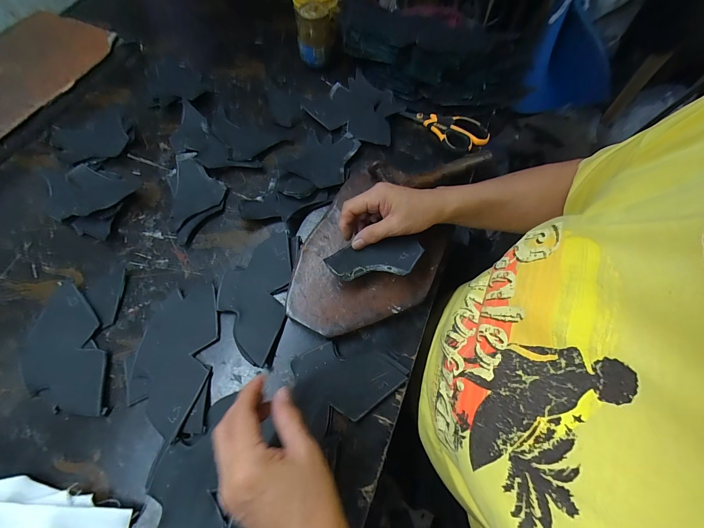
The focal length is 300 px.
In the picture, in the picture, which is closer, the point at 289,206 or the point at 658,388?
the point at 658,388

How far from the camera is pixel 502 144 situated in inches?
53.95

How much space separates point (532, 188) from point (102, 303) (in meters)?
0.57

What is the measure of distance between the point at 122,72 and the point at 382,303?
695 millimetres

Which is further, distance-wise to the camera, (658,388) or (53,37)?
(53,37)

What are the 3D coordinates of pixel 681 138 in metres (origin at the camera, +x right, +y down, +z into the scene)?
(0.216, -0.082, 0.196)

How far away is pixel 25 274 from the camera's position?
16.65 inches

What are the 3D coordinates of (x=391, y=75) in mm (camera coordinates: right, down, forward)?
(68, -327, 522)

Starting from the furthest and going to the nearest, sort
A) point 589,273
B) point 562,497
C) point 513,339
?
point 513,339, point 589,273, point 562,497

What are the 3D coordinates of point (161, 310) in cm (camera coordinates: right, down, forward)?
(-24.7, 6.0, 38.9)

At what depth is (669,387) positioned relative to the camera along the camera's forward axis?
0.460 feet

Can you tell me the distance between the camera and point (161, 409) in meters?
0.33

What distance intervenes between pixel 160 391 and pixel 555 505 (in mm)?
376

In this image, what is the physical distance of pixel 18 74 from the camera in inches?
22.43

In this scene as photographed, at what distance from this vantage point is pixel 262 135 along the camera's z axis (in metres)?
0.53

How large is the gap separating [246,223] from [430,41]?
40.1 cm

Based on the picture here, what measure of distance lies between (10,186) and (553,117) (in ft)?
5.93

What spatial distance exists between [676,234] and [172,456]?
450 mm

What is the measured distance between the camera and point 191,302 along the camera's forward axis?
390 millimetres

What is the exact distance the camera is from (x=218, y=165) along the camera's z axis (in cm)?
48.5

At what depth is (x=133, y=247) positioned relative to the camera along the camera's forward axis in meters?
0.44

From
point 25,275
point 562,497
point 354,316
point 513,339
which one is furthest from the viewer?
point 25,275

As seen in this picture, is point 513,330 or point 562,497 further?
point 513,330
